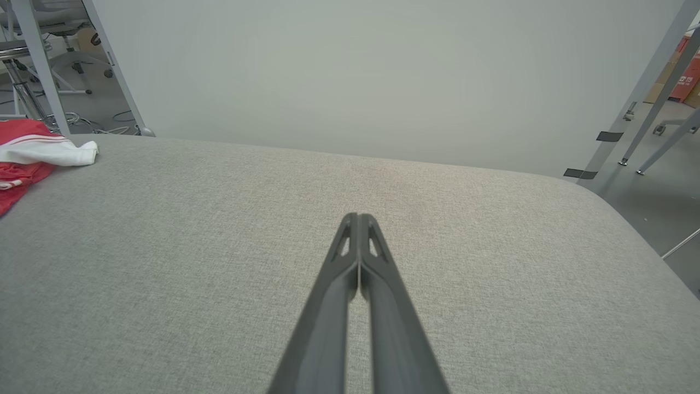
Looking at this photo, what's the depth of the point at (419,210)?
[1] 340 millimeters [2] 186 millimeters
1
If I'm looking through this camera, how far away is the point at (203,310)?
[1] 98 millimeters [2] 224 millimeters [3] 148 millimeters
2
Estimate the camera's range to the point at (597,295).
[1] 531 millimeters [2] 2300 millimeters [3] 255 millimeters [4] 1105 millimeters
3
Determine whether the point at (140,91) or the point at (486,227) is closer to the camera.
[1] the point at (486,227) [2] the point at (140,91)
1
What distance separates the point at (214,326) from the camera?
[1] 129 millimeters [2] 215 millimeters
2
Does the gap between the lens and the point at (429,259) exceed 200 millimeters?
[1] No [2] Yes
2
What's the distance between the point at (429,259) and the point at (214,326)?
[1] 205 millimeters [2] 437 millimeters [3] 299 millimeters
1
